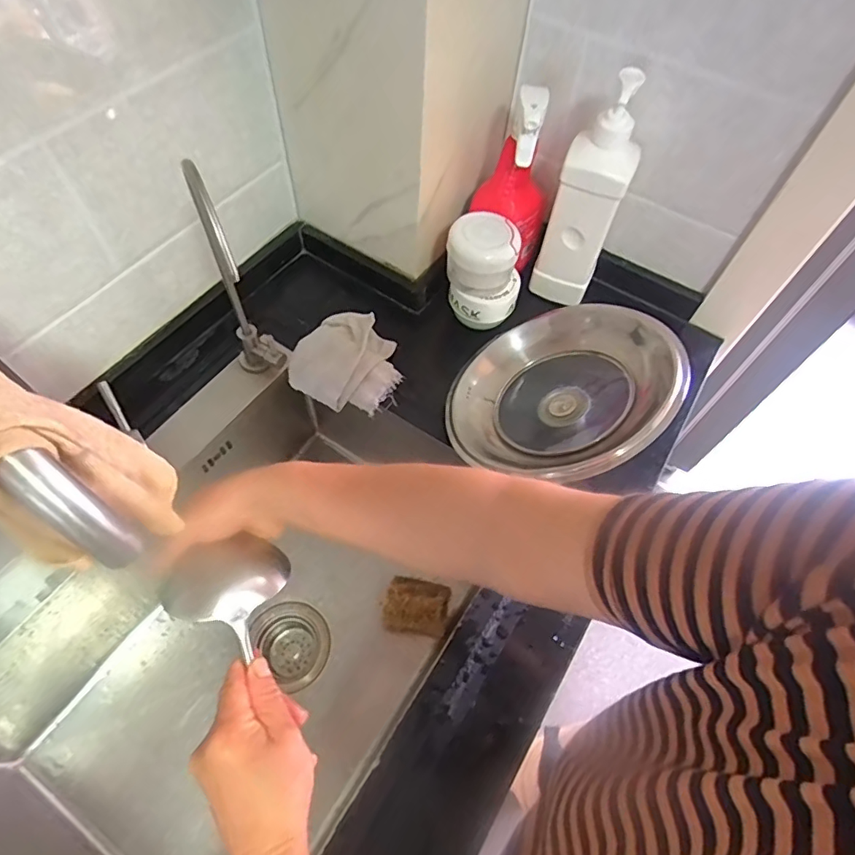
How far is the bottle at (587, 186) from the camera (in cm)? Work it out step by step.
Opposite edges: (639, 68), (543, 299)
Real size ≈ 29.5 cm
Apparent size = sqrt((639 - 543)^2 + (299 - 68)^2) = 250 px
Focal length ≈ 530 px
Depth = focal length * real size / apparent size = 530 * 29.5 / 250 = 62.5 cm
